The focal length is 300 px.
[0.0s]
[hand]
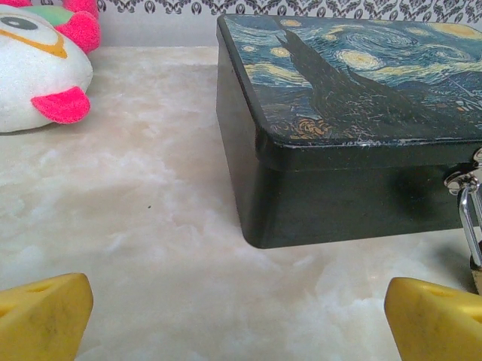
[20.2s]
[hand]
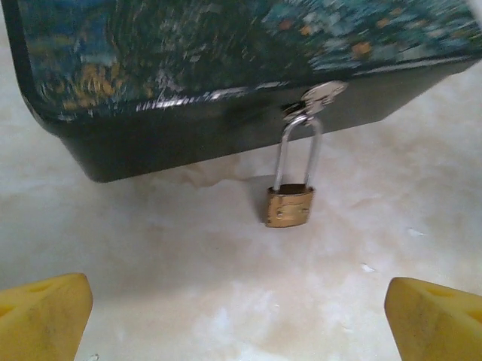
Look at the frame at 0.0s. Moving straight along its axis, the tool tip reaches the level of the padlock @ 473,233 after 6.9cm.
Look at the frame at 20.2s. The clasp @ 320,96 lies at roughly 14.4cm from the camera.
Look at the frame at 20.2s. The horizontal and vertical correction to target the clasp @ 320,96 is 4.0cm right and 4.7cm up.
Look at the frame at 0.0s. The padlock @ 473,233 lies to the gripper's right.
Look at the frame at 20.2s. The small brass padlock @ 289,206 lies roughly 9.7cm from the fingertips.
